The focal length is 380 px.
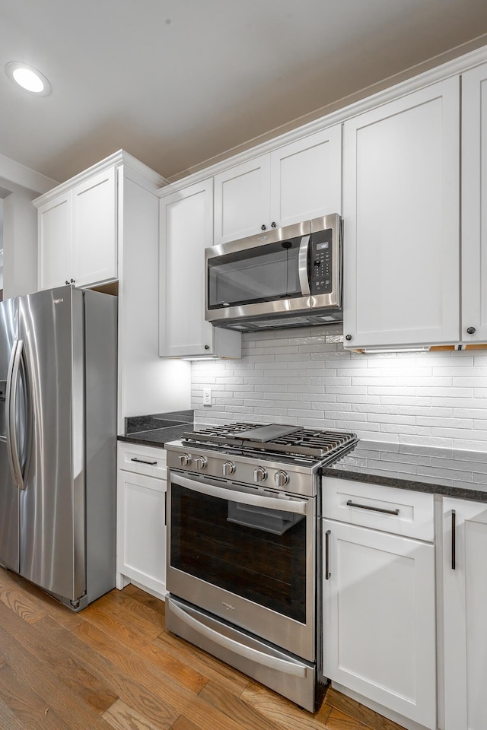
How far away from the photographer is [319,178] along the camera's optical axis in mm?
1896

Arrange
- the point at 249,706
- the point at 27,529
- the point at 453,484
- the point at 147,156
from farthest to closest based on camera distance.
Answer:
the point at 147,156, the point at 27,529, the point at 249,706, the point at 453,484

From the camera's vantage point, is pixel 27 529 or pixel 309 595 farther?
pixel 27 529

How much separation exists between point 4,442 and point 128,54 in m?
2.32

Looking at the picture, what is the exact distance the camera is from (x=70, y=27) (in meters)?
1.71

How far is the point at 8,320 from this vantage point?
2400mm

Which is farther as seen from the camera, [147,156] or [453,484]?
[147,156]

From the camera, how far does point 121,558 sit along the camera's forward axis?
89.7 inches

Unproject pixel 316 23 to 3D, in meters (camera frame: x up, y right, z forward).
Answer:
(1.52, 0.33, 1.67)

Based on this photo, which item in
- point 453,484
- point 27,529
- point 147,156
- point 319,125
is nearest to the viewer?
point 453,484

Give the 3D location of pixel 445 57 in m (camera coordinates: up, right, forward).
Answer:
(1.52, 1.00, 1.86)

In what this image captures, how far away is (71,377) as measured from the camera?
6.76 feet

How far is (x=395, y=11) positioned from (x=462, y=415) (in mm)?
1812

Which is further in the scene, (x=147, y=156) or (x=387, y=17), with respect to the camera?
(x=147, y=156)

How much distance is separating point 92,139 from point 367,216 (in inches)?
76.7

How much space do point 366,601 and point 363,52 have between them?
2447mm

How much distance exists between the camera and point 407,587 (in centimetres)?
134

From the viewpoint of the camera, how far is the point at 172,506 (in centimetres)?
193

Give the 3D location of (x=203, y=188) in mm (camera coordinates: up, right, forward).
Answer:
(1101, -249, 2344)

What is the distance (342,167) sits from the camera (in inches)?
72.4

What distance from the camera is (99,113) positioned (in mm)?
2264

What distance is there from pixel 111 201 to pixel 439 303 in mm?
1992

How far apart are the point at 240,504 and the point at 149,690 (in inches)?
33.0
